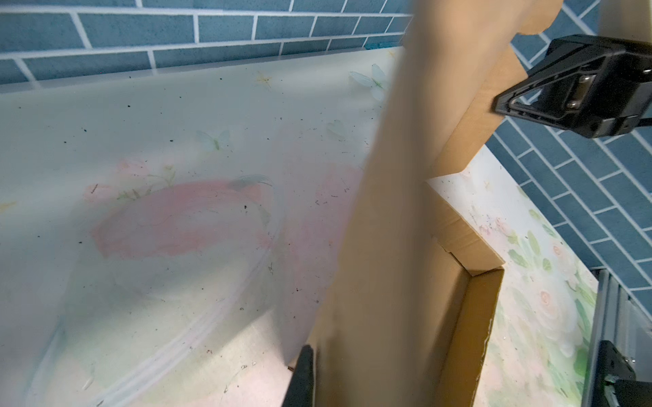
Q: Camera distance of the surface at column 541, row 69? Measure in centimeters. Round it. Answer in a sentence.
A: The camera sees the surface at column 541, row 69 at a depth of 23 cm.
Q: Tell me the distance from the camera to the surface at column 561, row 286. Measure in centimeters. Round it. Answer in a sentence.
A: The picture puts the surface at column 561, row 286 at a depth of 46 cm.
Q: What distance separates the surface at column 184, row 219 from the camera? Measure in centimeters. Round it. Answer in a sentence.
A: From where the picture was taken, the surface at column 184, row 219 is about 24 cm away.
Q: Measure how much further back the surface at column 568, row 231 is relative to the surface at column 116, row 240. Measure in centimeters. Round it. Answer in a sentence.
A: The difference in camera distance, the surface at column 568, row 231 minus the surface at column 116, row 240, is 35 cm.
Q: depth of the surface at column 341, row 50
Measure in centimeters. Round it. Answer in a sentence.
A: The camera's distance to the surface at column 341, row 50 comes out to 52 cm.
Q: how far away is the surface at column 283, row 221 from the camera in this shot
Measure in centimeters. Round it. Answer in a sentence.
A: From the look of it, the surface at column 283, row 221 is 29 cm from the camera.
